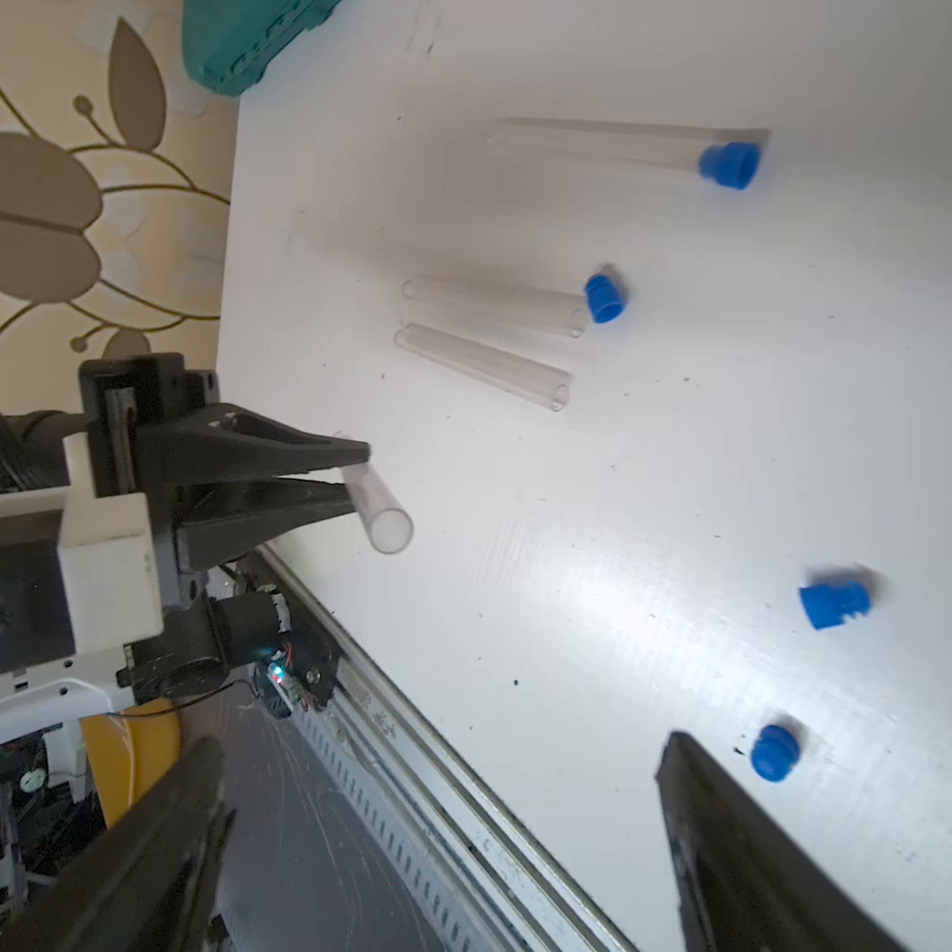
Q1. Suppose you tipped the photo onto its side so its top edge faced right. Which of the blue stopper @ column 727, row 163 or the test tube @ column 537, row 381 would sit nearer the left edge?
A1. the test tube

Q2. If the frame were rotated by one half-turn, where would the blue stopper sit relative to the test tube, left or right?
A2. left

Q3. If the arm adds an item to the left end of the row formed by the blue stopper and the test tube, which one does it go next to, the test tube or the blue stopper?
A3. the test tube

